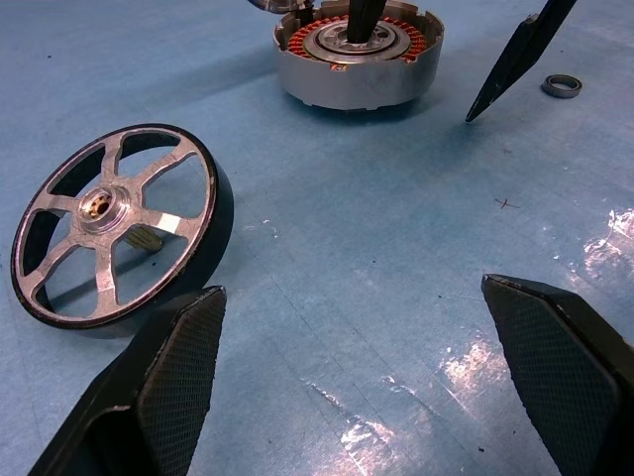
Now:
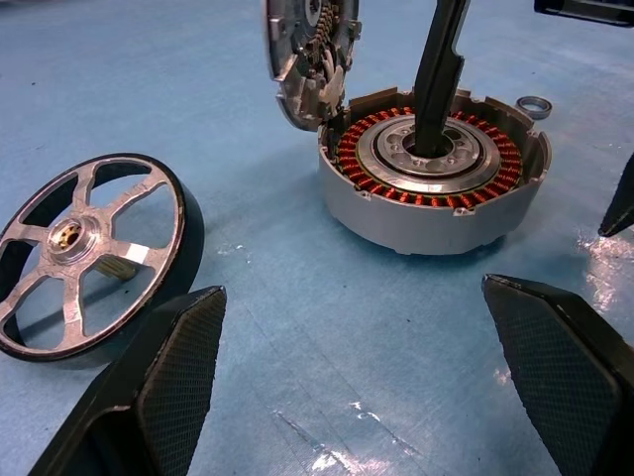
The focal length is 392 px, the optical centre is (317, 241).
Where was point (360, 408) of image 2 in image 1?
[393, 381]
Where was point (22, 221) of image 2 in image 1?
[50, 191]
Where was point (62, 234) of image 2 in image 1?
[92, 204]
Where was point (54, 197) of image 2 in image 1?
[82, 168]
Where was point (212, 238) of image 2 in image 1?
[239, 212]
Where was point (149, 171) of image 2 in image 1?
[177, 141]
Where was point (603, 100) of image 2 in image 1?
out of view
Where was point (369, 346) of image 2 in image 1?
[400, 321]
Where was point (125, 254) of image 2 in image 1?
[157, 223]
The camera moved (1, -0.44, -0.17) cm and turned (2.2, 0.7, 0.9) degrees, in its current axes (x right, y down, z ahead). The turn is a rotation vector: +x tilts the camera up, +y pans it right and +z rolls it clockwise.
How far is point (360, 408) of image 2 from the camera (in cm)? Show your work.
In image 1: (393, 381)
Lens distortion: small
Corrected for the turn = (393, 381) rotated by (-2.2, -0.7, -0.9) degrees = (391, 397)
Disparity in x = 391 - 360 = 31 px
Pixels from centre = 391 - 317 = 74 px
Depth = (focal length * move right - pixels from centre * move ahead) / disparity = (392 * 1 - 74 * (-0.17)) / 31 = (392 - (-12.58)) / 31 = 404.58 / 31 = 13.1 cm
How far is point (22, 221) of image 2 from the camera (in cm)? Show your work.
In image 1: (50, 191)
Lens distortion: too large to triangulate
Depth ~ 15.9 cm
